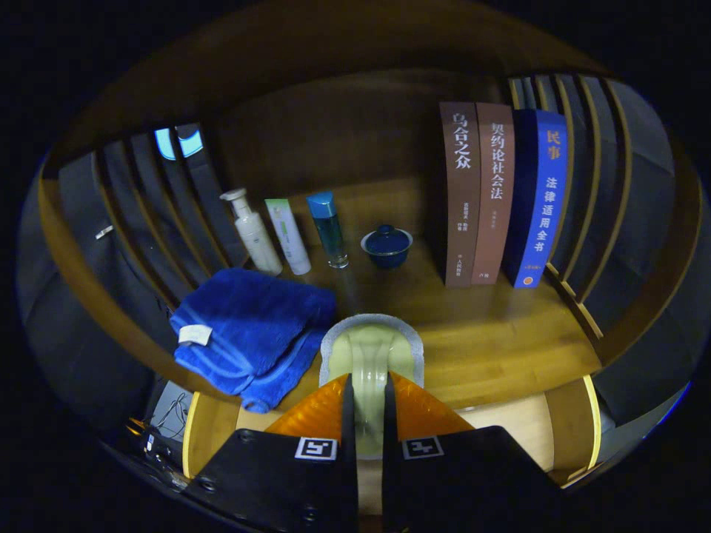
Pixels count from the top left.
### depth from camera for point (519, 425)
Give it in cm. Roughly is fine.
20 cm

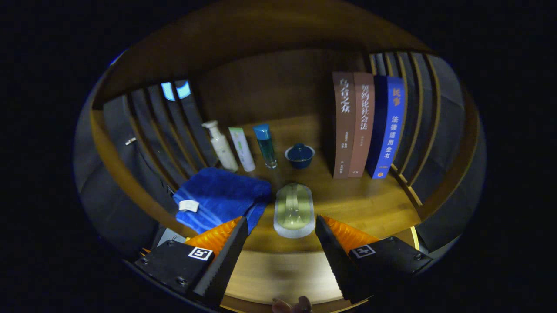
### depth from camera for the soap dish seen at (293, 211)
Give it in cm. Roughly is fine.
21 cm

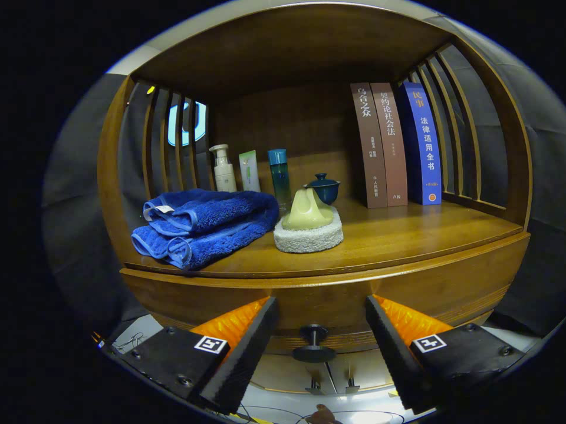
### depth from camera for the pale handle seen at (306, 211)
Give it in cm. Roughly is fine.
19 cm

